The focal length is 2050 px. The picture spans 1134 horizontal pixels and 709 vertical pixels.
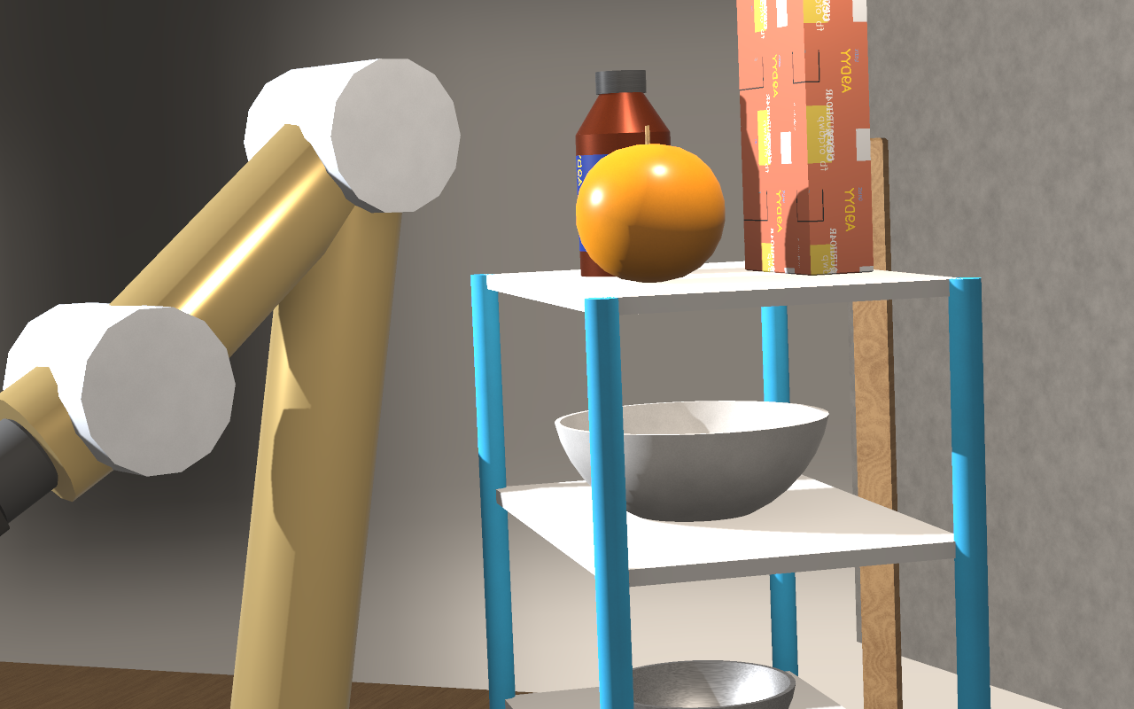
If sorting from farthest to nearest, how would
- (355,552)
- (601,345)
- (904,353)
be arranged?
(904,353) → (355,552) → (601,345)

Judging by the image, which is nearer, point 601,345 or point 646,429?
point 601,345

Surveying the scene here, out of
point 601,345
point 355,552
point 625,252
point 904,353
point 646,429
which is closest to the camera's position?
point 601,345

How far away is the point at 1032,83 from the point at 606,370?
4791 millimetres

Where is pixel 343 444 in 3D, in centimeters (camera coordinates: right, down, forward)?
(-15.6, 6.3, 143.1)

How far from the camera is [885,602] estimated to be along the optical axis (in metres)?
3.145

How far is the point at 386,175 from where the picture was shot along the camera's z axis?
55.97 inches

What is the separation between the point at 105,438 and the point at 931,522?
5060 millimetres

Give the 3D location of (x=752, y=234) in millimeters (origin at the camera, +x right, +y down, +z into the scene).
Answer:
(109, -70, 1197)

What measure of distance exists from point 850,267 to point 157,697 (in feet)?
17.510

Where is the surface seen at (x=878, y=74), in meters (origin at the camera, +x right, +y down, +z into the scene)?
(0.943, -0.846, 6.198)

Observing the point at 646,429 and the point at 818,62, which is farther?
the point at 646,429

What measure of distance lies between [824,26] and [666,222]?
14.4 cm

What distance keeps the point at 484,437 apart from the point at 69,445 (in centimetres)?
26.0

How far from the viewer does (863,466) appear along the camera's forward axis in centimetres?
313.7

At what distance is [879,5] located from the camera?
242.81 inches

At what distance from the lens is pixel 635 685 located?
1208 millimetres

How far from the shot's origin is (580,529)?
1.137 m

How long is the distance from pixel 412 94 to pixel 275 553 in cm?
33.4

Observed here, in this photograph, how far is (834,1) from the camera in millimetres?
1119

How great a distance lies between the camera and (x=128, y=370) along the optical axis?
1.287 m

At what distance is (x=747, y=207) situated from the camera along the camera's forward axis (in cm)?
120.2
